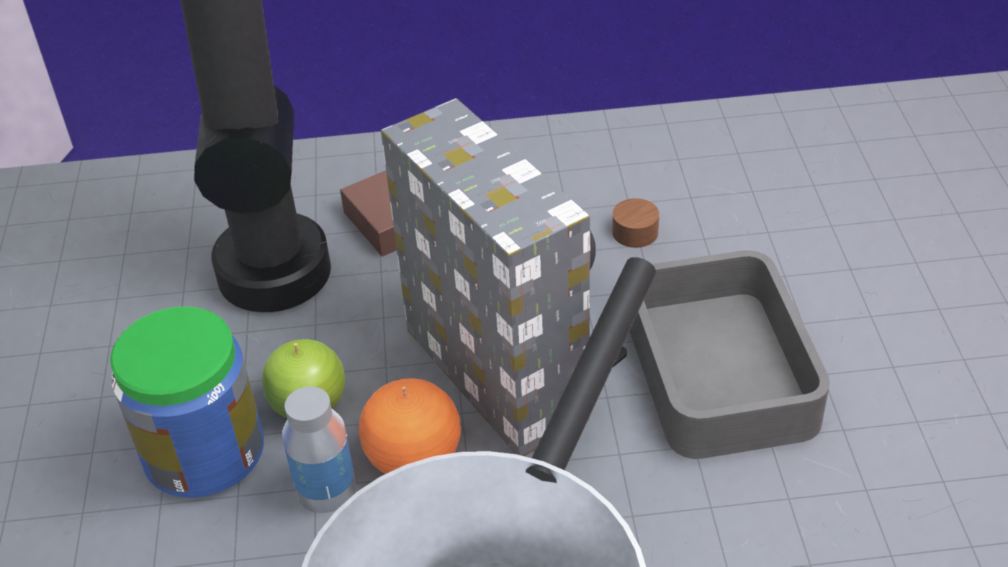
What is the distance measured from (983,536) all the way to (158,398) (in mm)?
560

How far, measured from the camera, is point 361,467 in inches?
37.18

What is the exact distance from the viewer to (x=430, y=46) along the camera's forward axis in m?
3.04

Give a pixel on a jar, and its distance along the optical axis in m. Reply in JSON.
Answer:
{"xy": [187, 401], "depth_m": 0.862}

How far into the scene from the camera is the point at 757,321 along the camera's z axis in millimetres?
1030

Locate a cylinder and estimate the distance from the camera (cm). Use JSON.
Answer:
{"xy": [635, 222], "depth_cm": 109.3}

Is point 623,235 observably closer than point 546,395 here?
No

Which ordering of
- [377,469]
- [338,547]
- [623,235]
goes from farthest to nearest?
1. [623,235]
2. [377,469]
3. [338,547]

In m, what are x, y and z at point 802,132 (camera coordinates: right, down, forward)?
(0.277, -0.140, 1.207)

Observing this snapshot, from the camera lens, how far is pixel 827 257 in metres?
1.08

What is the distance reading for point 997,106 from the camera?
122.3cm

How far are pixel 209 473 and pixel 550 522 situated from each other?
0.25 m

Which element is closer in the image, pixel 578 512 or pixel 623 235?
pixel 578 512

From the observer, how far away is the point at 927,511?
2.938ft

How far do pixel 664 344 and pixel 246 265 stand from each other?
0.34 meters

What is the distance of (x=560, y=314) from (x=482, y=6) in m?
2.39

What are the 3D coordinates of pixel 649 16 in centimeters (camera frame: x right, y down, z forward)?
(34.6, -63.3, 309.0)

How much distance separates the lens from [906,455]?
93.1 centimetres

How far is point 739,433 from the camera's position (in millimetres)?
924
